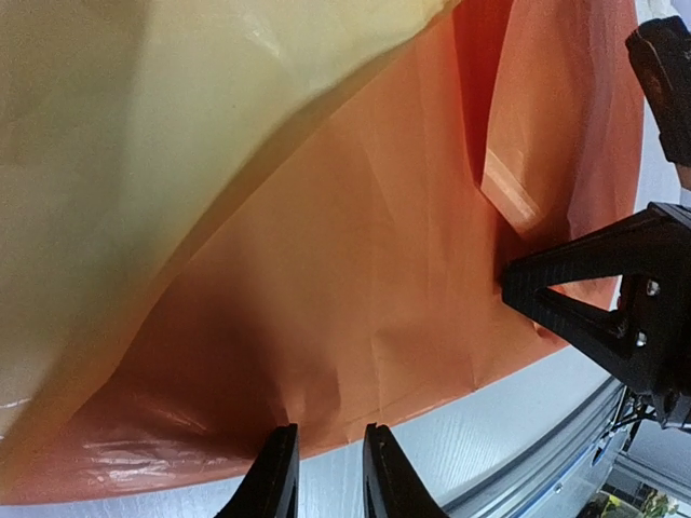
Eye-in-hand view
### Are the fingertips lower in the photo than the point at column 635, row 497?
no

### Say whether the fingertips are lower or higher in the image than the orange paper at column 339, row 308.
lower

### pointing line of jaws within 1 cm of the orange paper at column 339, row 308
no

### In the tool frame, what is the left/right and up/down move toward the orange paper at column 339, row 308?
0.1 cm right; 2.5 cm up

